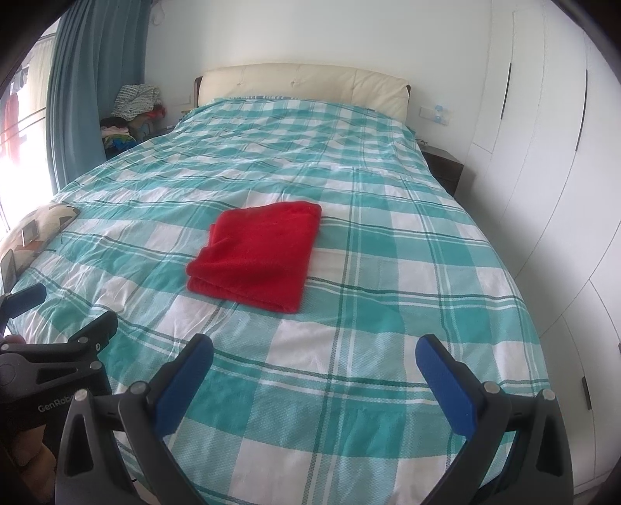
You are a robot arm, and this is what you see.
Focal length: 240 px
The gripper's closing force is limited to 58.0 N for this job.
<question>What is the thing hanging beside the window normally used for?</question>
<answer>It is normally used to block light and give privacy.</answer>
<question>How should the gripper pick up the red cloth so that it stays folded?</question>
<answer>Grip all the layers together, gently.</answer>
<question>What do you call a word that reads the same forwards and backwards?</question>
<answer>It is called a palindrome.</answer>
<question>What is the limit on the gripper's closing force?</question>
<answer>The closing force is limited to 58.0 N.</answer>
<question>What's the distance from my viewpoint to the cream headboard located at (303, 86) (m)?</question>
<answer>1.321 meters.</answer>
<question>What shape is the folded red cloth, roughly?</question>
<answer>Roughly rectangular</answer>
